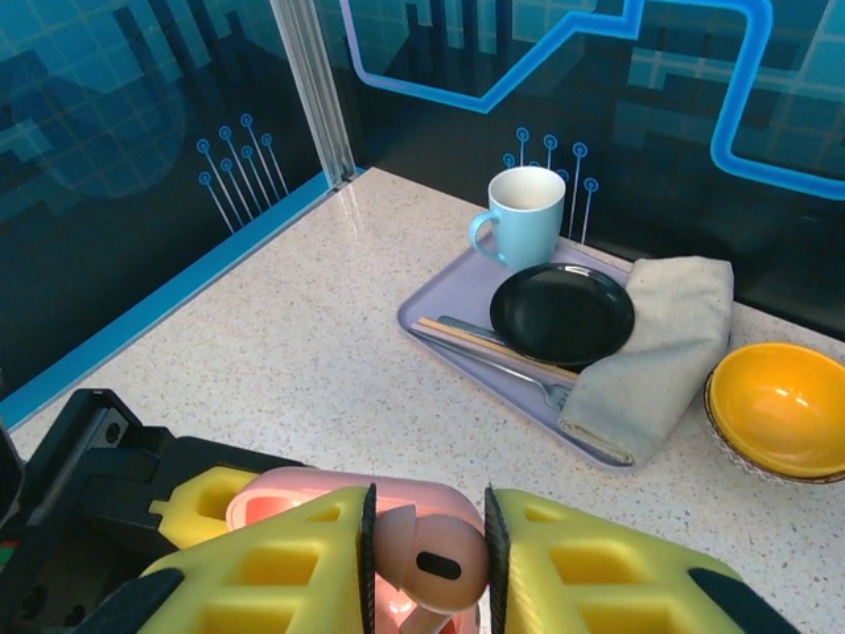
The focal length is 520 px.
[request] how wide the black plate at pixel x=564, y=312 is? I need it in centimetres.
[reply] 14.8 cm
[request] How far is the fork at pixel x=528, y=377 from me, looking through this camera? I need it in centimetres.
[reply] 52.0 cm
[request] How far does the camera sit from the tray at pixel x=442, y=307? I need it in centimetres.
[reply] 60.2 cm
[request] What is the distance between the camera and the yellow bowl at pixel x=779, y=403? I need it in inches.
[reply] 16.8 in
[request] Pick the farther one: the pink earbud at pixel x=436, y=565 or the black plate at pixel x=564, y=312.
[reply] the black plate
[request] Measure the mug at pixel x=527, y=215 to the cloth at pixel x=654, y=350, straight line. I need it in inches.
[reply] 7.3 in
